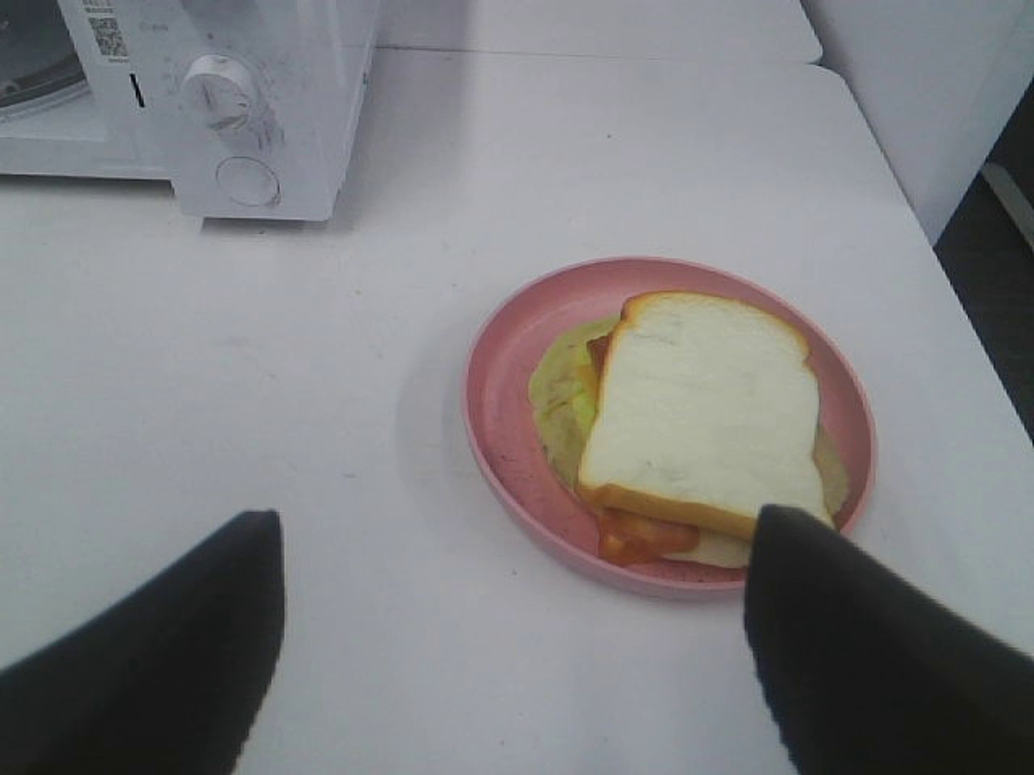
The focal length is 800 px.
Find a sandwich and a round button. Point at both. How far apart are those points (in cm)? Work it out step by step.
Sandwich: at (676, 404), depth ~ 38.6 cm
Round button: at (246, 178), depth ~ 48.8 cm
Offset across the image ~ 27.2 cm
Depth offset = 48.8 - 38.6 = 10.2 cm
Total distance = sqrt(offset across the image**2 + depth offset**2) = sqrt(27.2**2 + 10.2**2) = 29.0 cm
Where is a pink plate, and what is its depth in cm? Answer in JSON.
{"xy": [569, 297], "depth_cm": 48.2}
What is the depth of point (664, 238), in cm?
54.8
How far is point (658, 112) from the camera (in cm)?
64.9
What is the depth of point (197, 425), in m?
0.43
